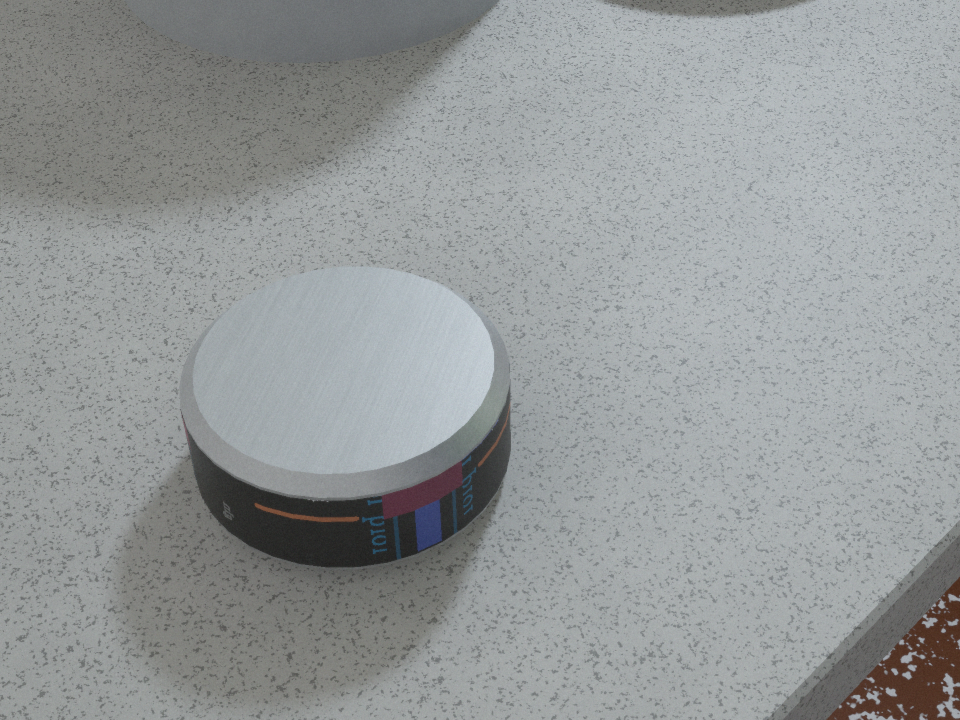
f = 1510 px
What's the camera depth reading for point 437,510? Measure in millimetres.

Maybe 372 mm.

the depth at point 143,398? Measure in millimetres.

It's about 428 mm away.

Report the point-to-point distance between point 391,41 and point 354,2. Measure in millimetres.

The distance is about 23 mm.

